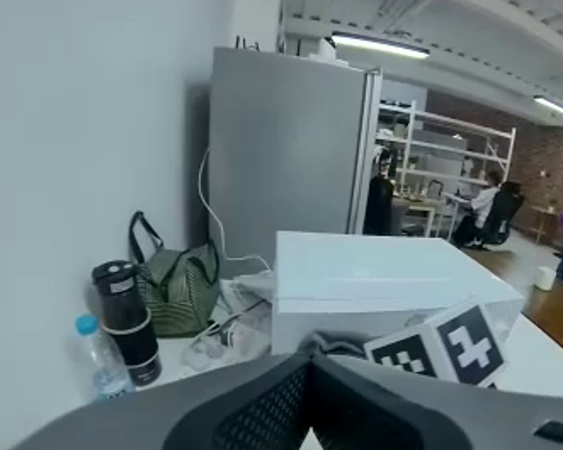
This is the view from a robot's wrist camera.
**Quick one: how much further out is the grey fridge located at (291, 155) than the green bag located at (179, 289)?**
10.3 inches

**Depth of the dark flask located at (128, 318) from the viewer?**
15.6 inches

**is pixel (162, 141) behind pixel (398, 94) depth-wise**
no

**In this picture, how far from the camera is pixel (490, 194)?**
106.9 inches

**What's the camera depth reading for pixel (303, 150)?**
32.0 inches

